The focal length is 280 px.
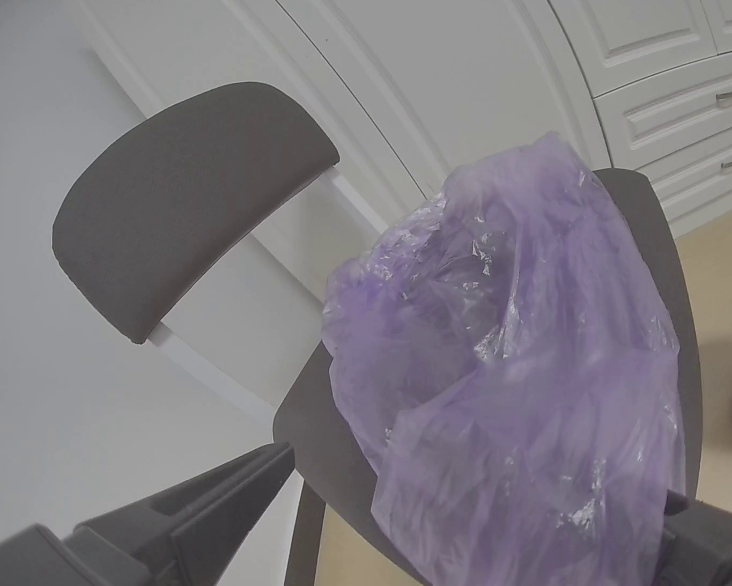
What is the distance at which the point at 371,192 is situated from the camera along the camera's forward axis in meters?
0.577

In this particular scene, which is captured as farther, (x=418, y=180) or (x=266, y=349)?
(x=266, y=349)

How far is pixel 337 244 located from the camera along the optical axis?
67.0cm

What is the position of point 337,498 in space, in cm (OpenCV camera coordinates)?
(-2.6, 14.6, 17.0)

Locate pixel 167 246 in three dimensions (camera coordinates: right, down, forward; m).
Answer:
(-0.216, -0.052, 0.273)

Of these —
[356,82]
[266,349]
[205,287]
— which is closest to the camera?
[356,82]

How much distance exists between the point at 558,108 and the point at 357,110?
0.382 m

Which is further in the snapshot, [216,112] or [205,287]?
[205,287]

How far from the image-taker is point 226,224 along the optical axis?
12.64 inches

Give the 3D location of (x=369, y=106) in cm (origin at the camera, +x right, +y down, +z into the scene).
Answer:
(-0.4, -34.9, 47.2)

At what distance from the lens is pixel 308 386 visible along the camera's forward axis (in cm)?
29.8

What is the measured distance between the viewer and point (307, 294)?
106.4 centimetres

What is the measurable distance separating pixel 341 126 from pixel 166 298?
0.430m

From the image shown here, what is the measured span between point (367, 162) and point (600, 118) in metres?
0.482

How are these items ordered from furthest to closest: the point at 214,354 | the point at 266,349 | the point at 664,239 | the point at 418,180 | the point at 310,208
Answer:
the point at 266,349, the point at 214,354, the point at 310,208, the point at 418,180, the point at 664,239

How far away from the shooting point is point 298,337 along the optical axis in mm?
952

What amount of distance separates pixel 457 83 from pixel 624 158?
0.388 meters

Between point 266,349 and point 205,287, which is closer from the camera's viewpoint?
point 205,287

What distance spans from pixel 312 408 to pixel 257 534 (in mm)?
558

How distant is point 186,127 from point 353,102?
302mm

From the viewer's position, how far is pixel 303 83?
18.17 inches

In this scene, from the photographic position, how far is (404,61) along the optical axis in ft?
1.351

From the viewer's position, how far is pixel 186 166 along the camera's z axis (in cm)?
29.5
